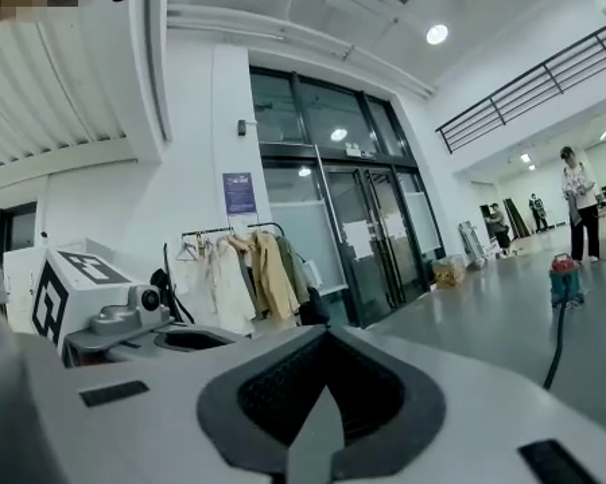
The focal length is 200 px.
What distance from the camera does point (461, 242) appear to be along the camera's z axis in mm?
3802

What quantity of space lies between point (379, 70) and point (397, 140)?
1.736m

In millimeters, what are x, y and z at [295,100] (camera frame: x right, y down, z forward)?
(-185, -2522, 3168)

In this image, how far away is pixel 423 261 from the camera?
3514 mm

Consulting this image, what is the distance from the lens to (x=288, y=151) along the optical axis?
2.727m

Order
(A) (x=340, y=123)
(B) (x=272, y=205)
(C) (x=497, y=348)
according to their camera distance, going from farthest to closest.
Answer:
(A) (x=340, y=123) > (B) (x=272, y=205) > (C) (x=497, y=348)

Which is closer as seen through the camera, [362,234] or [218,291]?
[218,291]

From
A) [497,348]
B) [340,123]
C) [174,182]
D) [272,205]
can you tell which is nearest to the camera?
[497,348]

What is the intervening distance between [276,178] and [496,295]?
3.532 meters

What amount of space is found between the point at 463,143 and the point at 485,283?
365.5cm

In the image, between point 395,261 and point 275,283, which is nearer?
point 275,283

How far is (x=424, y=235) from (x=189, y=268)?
13.644ft

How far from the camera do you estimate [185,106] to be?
1.992 meters

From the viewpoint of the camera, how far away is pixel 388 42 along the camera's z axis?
3.199 metres

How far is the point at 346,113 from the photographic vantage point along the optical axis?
145.04 inches

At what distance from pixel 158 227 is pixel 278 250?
3.822 ft

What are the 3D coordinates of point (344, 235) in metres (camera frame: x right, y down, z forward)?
(0.600, -0.087, 2.944)

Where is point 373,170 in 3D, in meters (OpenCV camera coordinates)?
(1.287, -1.329, 3.456)

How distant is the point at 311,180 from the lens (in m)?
2.953

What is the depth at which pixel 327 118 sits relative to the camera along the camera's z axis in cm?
342.2

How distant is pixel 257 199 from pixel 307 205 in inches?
34.12

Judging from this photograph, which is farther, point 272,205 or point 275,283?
point 272,205

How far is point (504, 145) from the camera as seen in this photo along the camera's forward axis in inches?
117.86
